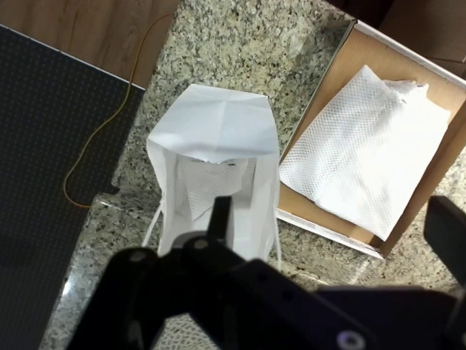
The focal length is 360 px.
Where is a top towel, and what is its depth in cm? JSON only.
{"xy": [364, 151], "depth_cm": 69.0}
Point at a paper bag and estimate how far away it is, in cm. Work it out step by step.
Location: (216, 124)
Opposite edges: (154, 171), (279, 177)
Apparent size = sqrt((279 - 154)^2 + (177 - 171)^2) = 125 px
Physical size ≈ 13.8 cm
Depth = focal length * physical size / apparent size = 360 * 13.8 / 125 = 39.7 cm
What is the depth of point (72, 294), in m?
0.69
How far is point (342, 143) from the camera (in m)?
0.69
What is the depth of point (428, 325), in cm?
8.5
